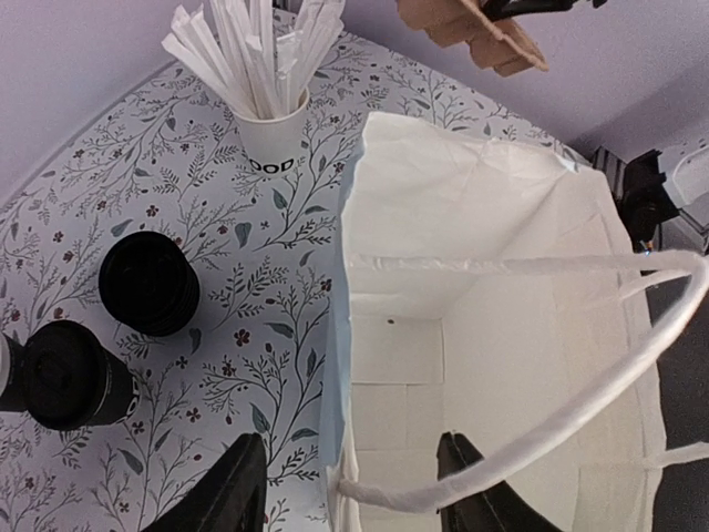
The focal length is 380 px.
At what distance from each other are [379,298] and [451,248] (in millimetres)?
103

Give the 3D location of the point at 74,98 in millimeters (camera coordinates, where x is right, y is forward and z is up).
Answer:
(-431, 442, 254)

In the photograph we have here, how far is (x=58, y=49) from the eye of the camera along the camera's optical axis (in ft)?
1.202

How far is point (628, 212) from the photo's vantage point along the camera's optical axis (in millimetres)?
374

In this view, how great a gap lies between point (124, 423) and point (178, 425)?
61 mm

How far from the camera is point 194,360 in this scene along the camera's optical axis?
34.8 cm

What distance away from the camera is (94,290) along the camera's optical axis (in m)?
0.365

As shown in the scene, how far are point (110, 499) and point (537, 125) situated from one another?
33.21 inches

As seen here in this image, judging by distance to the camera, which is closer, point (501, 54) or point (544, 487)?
point (544, 487)

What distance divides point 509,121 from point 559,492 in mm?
562

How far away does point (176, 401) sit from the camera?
327mm

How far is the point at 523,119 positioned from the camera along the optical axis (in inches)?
22.35

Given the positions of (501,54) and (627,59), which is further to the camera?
(627,59)

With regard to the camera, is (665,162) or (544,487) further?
(665,162)

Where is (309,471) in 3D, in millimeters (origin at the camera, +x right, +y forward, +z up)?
(-39, 313, -196)

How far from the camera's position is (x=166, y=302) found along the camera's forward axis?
311mm

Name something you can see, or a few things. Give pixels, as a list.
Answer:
- handle strap (532, 432)

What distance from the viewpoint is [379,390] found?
339 mm
